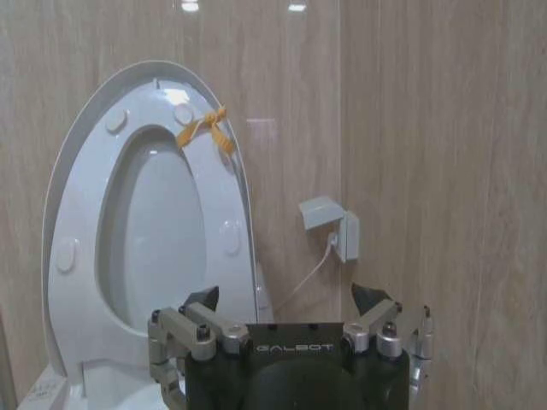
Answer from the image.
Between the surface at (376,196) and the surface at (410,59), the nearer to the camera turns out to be the surface at (410,59).
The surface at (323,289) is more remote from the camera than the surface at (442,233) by 18 inches.
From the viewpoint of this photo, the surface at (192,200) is 22 inches away.
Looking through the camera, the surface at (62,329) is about 19 inches away.
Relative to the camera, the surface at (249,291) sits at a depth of 20 inches.
